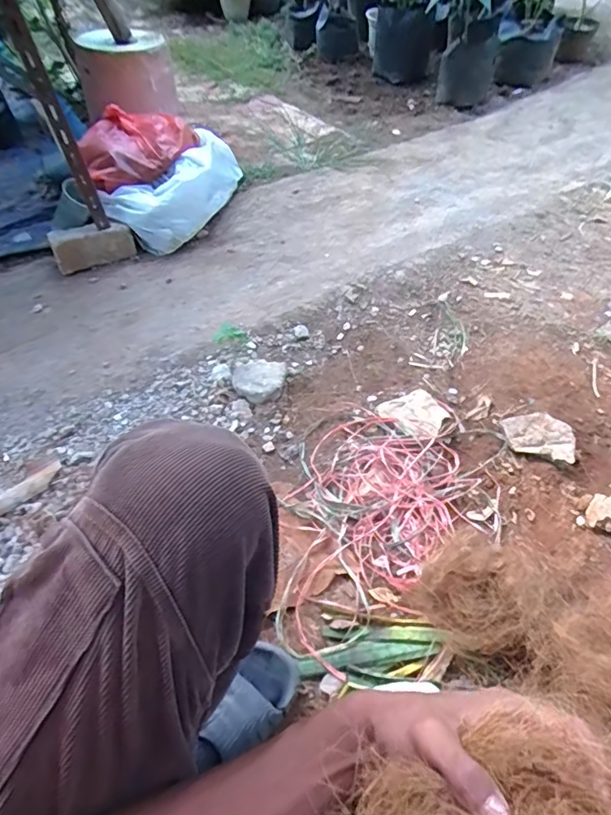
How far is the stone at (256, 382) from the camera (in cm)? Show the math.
Endpoints: (231, 379), (286, 379)
True span ≈ 11.7 cm
Span in pixels = 286 − 231 = 55 px
Focal length ≈ 500 px
Distance from the camera = focal length × true span / span in pixels = 500 × 11.7 / 55 = 106.4 cm
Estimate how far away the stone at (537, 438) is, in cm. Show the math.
Endpoints: (499, 425), (575, 444)
True span ≈ 14.8 cm
Span in pixels = √((575 − 499)² + (444 − 425)²) = 78 px
Distance from the camera = focal length × true span / span in pixels = 500 × 14.8 / 78 = 94.9 cm
